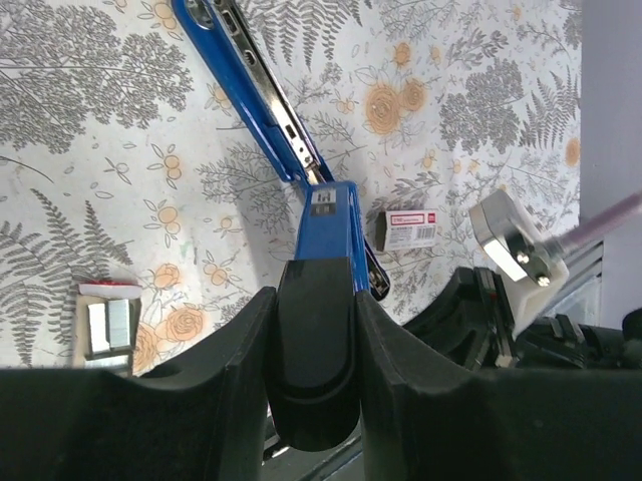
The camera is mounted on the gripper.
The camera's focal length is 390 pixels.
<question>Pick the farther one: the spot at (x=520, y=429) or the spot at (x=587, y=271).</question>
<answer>The spot at (x=587, y=271).</answer>
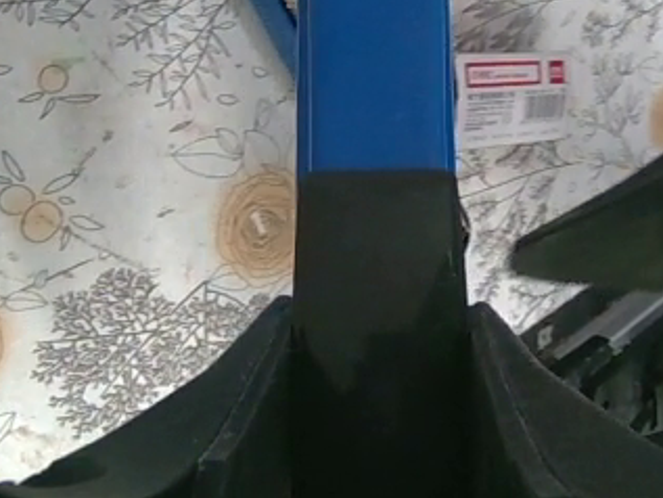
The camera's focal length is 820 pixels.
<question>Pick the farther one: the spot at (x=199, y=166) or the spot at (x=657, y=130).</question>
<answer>The spot at (x=657, y=130).</answer>
